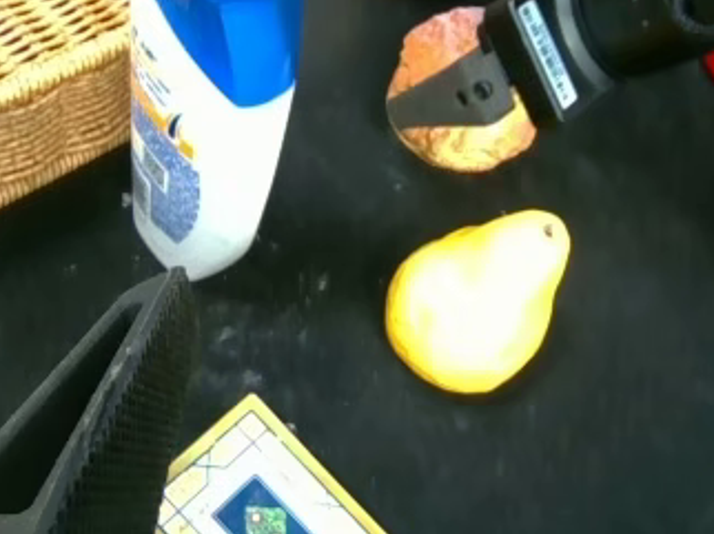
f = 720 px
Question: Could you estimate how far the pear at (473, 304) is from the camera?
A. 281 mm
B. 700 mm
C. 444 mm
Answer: A. 281 mm

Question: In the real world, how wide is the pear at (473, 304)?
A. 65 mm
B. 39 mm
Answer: A. 65 mm

